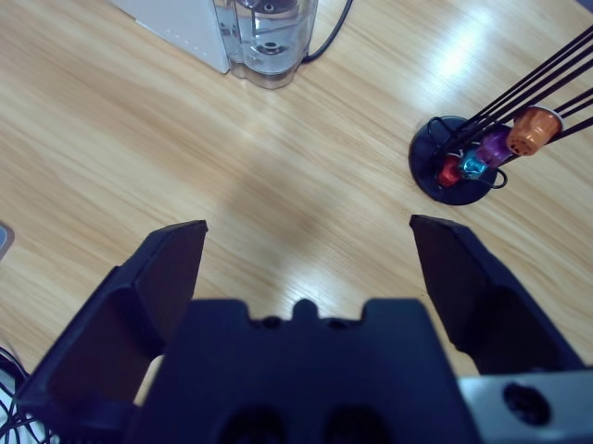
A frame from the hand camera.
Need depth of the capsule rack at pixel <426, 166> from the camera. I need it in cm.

32.3 cm.

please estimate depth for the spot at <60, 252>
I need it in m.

0.283 m.

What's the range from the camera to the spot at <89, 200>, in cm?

29.1 cm.

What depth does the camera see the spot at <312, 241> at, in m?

0.313 m.

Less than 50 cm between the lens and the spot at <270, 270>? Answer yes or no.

Yes.

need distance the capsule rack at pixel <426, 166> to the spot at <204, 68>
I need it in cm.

28.3 cm.

